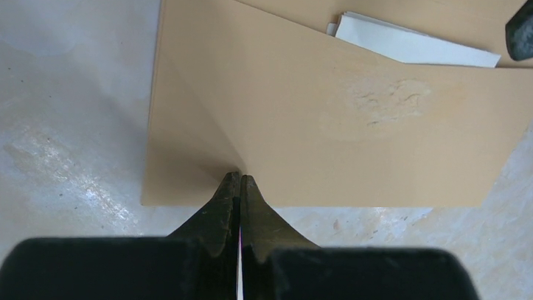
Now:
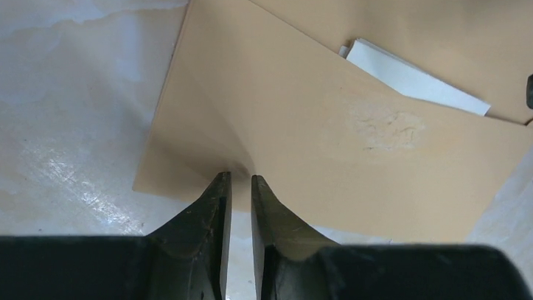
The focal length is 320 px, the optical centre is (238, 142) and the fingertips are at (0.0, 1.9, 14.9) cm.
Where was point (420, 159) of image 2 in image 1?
[426, 126]
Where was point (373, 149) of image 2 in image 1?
[378, 123]
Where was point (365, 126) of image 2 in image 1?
[366, 101]
